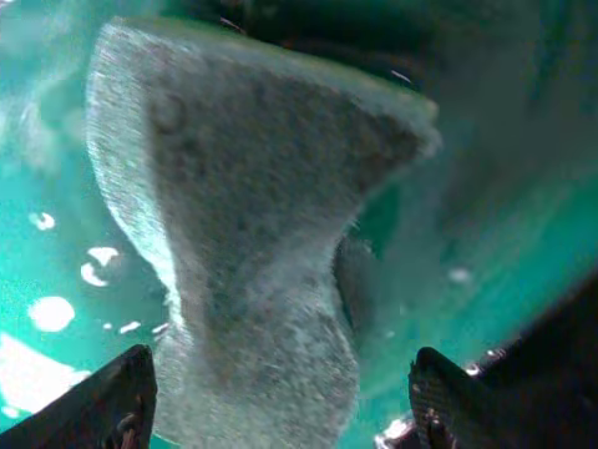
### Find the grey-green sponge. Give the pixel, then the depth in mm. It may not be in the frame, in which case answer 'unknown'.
244,225, 86 millimetres

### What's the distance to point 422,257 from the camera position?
Approximately 117 millimetres.

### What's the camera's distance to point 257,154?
Approximately 78 millimetres.

